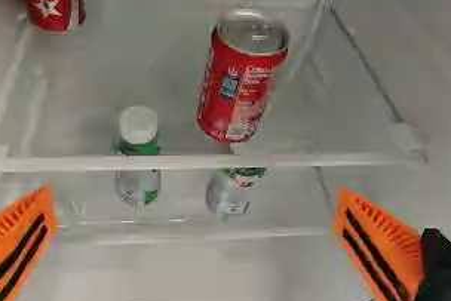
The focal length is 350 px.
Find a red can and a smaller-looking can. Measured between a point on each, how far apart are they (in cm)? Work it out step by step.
Red can: pixel (248, 40), depth ≈ 25.1 cm
Smaller-looking can: pixel (229, 187), depth ≈ 40.2 cm
Difference in the image plane ≈ 13.2 cm
Depth difference = 40.2 - 25.1 = 15.1 cm
Total distance = √(difference in the image plane² + depth difference²) = √(13.2² + 15.1²) = 20.1 cm
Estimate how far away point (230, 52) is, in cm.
24.7
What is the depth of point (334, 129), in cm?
46.9
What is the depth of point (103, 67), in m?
0.513
